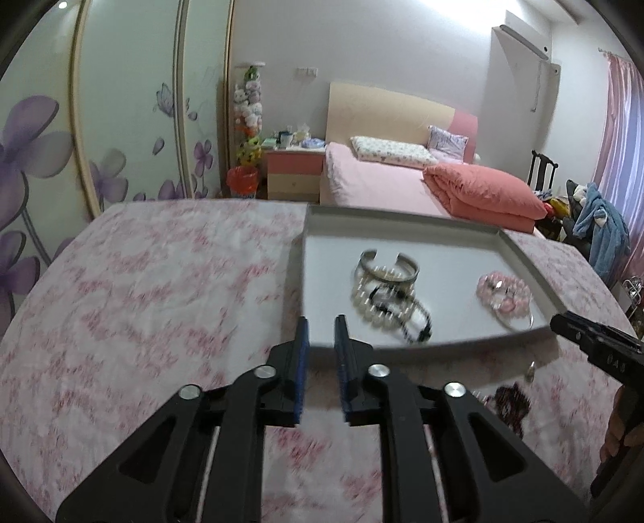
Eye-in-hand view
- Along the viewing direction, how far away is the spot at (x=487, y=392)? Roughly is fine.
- 16 centimetres
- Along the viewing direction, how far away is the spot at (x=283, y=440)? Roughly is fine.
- 13 centimetres
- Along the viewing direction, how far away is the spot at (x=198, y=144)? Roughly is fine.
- 139 centimetres
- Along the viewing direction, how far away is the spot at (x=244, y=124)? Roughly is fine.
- 171 centimetres
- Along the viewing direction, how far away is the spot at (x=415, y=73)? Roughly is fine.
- 162 centimetres
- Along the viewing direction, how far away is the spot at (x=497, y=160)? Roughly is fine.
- 207 centimetres
